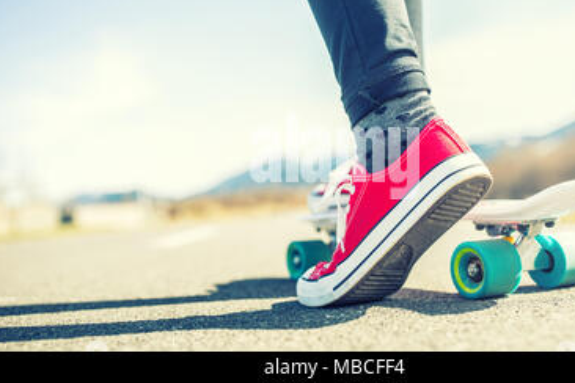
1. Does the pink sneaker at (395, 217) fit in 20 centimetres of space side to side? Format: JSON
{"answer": true}
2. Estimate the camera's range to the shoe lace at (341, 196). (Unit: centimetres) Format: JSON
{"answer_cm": 72.6}
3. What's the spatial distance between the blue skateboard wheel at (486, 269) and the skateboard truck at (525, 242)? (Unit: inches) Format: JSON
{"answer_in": 3.6}
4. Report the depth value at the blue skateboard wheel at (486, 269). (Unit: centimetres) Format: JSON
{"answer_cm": 65.9}
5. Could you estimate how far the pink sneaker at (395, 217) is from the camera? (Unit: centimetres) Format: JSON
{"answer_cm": 63.4}
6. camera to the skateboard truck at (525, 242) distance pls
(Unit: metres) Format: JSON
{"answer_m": 0.727}
